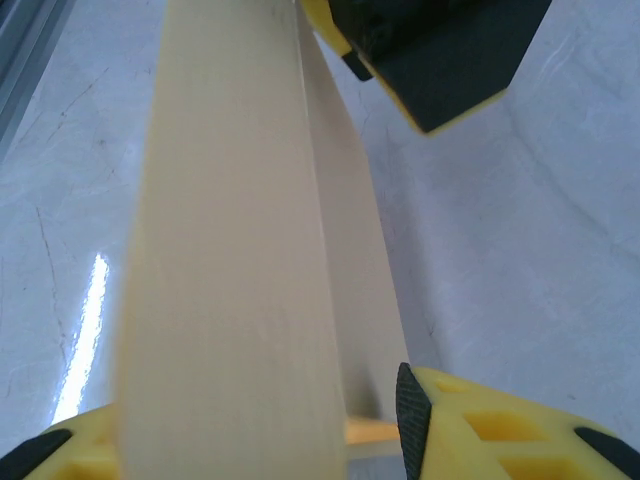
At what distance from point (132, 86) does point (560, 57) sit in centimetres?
37.0

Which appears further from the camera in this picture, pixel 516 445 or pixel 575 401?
pixel 575 401

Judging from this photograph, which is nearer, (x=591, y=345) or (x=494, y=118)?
(x=591, y=345)

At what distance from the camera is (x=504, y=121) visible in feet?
1.010

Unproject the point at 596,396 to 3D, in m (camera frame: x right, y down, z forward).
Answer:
(0.152, 0.084, 0.211)

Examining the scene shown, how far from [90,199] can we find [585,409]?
301 mm

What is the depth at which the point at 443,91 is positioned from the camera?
0.420ft

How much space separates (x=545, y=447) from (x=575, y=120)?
34.2 centimetres

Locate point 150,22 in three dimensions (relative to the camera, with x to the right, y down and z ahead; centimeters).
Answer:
(-13.4, -17.8, 31.6)

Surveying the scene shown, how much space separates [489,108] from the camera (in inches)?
12.33

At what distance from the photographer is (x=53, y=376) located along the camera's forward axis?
185 mm

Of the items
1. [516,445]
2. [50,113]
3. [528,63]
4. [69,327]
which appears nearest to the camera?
[516,445]

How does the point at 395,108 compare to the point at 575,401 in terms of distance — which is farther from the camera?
the point at 395,108

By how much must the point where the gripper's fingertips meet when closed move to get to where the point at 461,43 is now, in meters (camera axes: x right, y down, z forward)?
(0.042, -0.094, 0.023)

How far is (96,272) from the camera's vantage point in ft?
0.695

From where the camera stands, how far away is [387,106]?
300 mm

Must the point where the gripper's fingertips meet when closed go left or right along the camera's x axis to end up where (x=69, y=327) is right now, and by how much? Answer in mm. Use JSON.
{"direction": "left", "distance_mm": 126}

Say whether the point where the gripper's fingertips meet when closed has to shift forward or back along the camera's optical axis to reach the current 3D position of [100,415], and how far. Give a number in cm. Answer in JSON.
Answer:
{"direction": "back", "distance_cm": 2.4}

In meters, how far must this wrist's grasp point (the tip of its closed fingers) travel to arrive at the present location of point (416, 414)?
0.025

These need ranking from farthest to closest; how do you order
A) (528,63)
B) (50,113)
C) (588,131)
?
(528,63) → (588,131) → (50,113)

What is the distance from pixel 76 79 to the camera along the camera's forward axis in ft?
0.909

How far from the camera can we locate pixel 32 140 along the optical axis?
24.8 centimetres

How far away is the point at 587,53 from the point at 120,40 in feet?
1.356

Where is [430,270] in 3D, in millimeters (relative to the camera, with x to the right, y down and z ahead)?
(69, 18, 236)

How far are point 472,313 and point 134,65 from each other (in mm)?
291

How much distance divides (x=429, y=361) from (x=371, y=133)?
163mm

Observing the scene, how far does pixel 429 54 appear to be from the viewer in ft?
0.374
